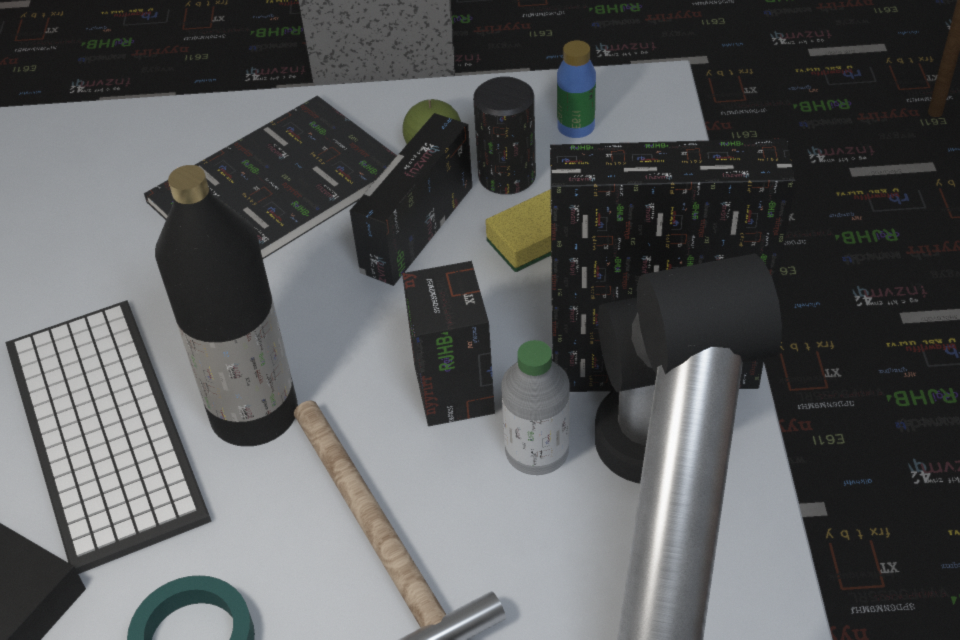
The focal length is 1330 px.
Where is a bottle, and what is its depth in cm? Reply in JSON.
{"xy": [536, 411], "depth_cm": 117.1}
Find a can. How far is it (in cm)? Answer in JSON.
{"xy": [505, 135], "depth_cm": 143.0}
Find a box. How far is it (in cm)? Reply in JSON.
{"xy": [655, 228], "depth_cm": 113.7}
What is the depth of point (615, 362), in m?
1.133
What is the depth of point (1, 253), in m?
1.476
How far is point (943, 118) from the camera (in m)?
2.616
